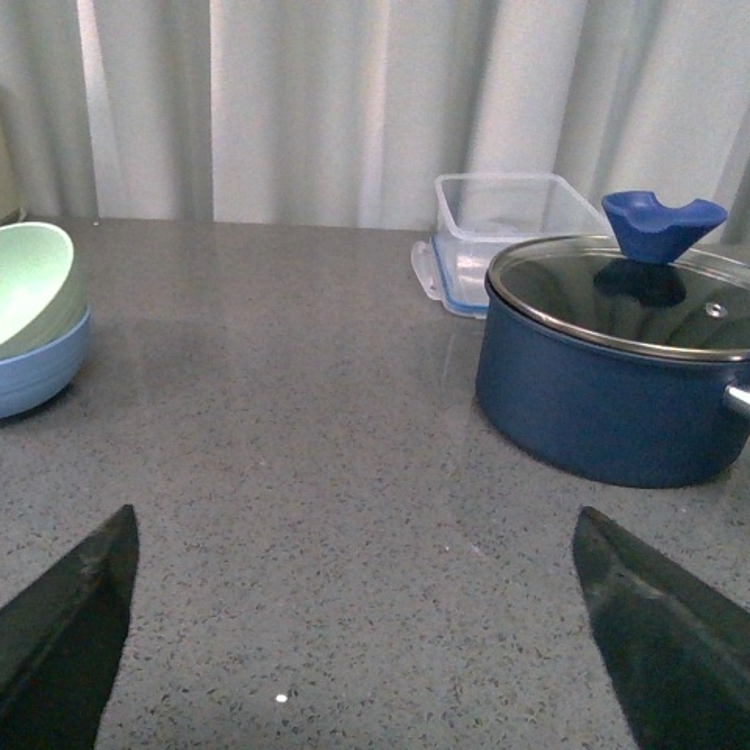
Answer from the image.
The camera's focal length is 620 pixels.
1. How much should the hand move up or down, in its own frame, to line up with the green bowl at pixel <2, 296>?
9.8 cm down
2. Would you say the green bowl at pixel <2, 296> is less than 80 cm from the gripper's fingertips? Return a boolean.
true
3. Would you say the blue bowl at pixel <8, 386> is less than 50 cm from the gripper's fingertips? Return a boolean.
true
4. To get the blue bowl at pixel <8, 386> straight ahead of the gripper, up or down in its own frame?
down
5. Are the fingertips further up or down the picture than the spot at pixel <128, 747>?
up
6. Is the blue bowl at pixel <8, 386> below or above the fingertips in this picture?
above
